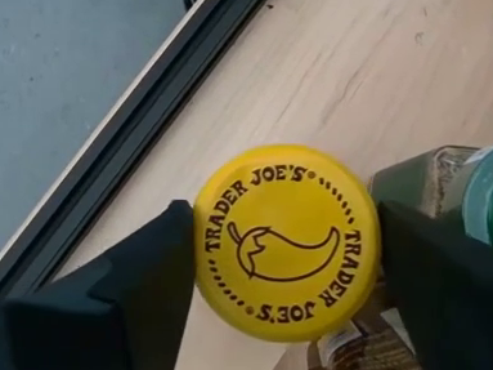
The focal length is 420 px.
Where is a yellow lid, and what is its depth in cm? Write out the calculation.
Location: (286, 219)
Edges: (287, 146), (287, 340)
Apparent size = 340 - 146 = 194 px
True size ~ 4.5 cm
Distance from the camera = focal length * true size / apparent size = 420 * 4.5 / 194 = 9.7 cm
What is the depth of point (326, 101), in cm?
21.0
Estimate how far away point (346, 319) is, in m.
0.10
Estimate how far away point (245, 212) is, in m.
0.10
